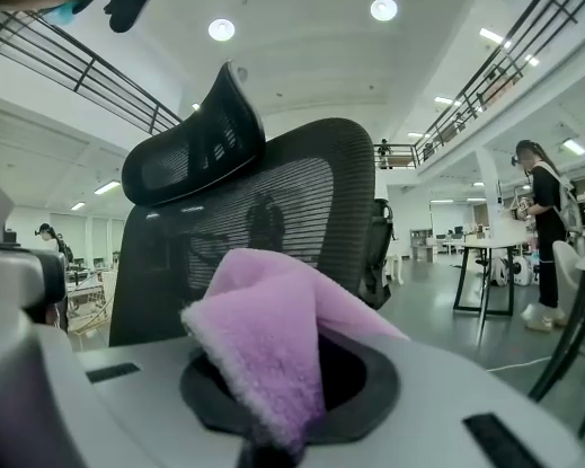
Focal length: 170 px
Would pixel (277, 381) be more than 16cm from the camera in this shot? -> nope
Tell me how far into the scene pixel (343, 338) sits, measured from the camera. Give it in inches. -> approximately 2.9in
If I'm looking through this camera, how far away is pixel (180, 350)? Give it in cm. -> approximately 6.2cm
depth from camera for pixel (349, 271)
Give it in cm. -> approximately 11.4cm
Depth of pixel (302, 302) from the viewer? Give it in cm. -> approximately 8.7cm
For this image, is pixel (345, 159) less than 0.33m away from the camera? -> yep
